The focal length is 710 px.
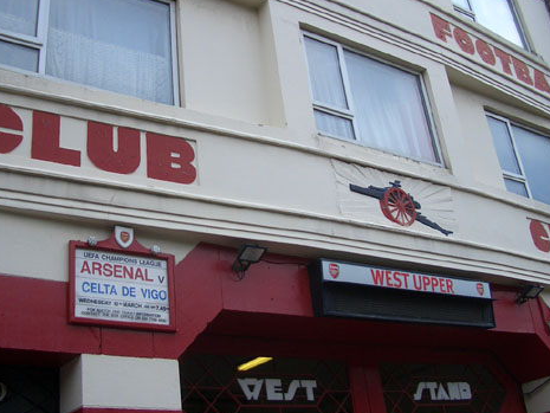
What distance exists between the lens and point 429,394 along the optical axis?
8801 millimetres

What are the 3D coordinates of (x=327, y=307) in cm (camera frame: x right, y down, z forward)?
(50, 97, 687)

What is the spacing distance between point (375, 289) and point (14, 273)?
3585mm

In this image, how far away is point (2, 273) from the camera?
5.34 m

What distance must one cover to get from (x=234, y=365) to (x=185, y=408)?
0.77 m

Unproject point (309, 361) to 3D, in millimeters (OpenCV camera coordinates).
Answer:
(381, 1721, 7954)

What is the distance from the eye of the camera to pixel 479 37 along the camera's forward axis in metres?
11.2

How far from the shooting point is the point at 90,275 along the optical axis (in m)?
5.70

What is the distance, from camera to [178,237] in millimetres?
6337

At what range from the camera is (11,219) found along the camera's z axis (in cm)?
555

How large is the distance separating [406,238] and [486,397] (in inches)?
115

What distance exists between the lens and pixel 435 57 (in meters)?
9.91

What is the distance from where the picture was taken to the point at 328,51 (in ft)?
28.9

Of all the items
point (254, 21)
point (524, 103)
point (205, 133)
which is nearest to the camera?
point (205, 133)

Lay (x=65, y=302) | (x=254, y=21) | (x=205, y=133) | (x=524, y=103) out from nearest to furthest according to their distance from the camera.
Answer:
(x=65, y=302) < (x=205, y=133) < (x=254, y=21) < (x=524, y=103)

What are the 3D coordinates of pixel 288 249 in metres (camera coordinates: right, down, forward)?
(0.13, 0.41, 6.94)

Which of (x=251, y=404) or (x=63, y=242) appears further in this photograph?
(x=251, y=404)

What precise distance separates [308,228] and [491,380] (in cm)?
408

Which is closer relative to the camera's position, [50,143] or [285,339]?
[50,143]

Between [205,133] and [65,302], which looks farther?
[205,133]

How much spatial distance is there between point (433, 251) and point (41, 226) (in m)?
4.32

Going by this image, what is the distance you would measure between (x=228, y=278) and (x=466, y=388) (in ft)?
14.0

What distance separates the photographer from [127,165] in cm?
629
